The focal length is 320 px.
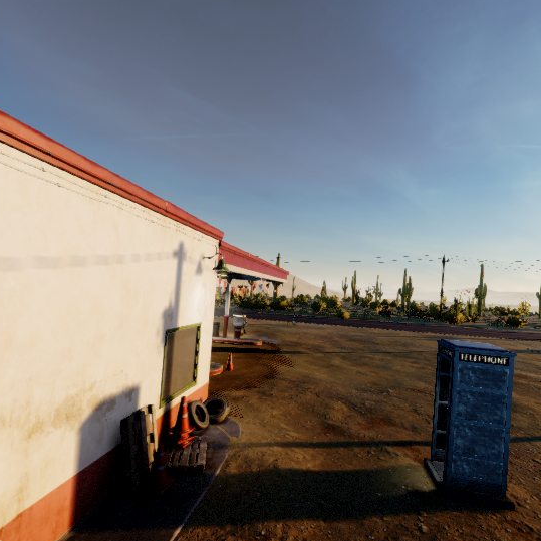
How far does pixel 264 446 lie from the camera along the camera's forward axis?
23.0 feet

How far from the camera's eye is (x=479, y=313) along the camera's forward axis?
53.9 meters

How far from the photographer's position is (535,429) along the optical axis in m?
8.81

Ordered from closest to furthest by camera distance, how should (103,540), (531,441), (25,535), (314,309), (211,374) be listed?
1. (25,535)
2. (103,540)
3. (531,441)
4. (211,374)
5. (314,309)

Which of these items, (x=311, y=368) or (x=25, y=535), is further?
(x=311, y=368)

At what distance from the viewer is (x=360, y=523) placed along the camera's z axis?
4826 millimetres

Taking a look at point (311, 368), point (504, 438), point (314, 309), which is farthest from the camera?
point (314, 309)

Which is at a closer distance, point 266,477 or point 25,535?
point 25,535

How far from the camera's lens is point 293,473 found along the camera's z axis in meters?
5.99

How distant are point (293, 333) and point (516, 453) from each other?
17069 millimetres

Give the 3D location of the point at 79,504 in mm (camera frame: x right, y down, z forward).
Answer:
(-2709, 3346, 4479)

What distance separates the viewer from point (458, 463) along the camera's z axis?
561 cm

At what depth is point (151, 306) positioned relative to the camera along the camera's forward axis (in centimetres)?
601

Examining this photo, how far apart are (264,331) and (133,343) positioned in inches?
759

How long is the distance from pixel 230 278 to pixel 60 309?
1652 cm

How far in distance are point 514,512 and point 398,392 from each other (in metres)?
6.30

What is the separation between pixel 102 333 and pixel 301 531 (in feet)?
13.6

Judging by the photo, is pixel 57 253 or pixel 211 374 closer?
pixel 57 253

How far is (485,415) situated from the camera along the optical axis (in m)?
5.59

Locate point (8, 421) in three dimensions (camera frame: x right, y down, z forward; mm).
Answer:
(-2819, 1638, 3445)

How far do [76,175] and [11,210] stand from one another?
973 millimetres

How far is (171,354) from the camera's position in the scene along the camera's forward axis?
22.8 ft

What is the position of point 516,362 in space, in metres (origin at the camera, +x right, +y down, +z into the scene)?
(13.61, 5.17, 17.29)
